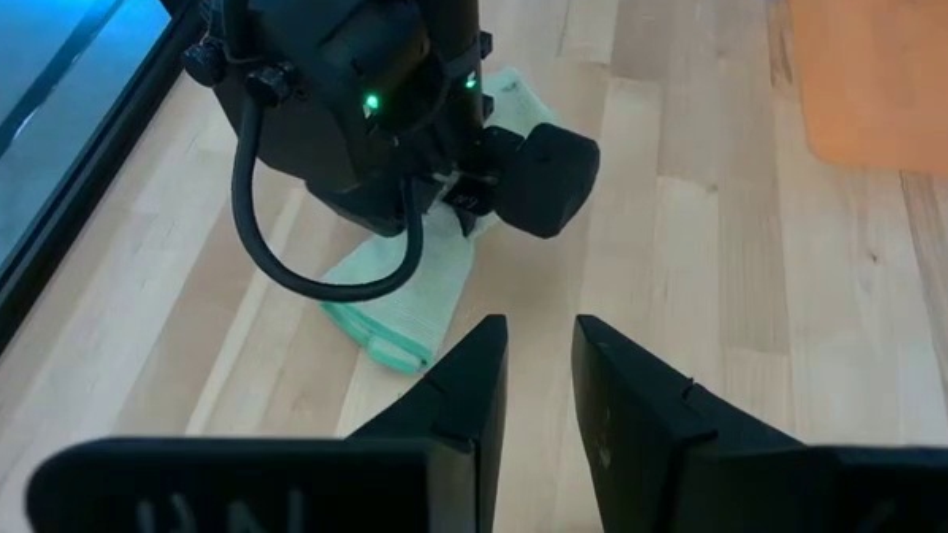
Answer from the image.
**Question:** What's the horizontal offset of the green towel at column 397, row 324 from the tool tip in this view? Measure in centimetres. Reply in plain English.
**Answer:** The arm's lateral step to align the jaws with the green towel at column 397, row 324 is 7.3 centimetres to the left.

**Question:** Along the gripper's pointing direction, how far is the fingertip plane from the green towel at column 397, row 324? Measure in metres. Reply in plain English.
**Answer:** Only counting the approach direction, the green towel at column 397, row 324 is forward of the fingertip plane by 0.194 metres.

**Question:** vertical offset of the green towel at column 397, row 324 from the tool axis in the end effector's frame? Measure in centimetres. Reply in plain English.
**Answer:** For the arm to point straight at the green towel at column 397, row 324, its up/down shift in gripper coordinates is 9.8 centimetres down.

